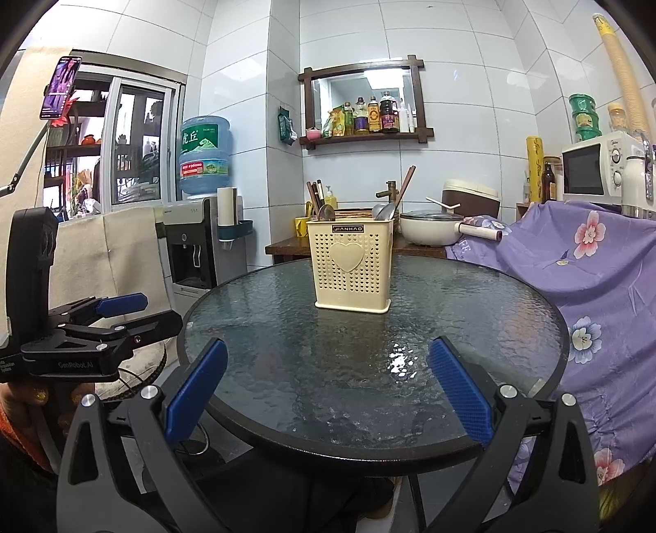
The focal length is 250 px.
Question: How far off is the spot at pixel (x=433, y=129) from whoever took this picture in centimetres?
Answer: 117.3 centimeters

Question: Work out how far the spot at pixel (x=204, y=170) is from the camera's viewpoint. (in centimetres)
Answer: 100.0 centimeters

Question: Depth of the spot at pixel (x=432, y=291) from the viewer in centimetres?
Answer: 50.2 centimeters

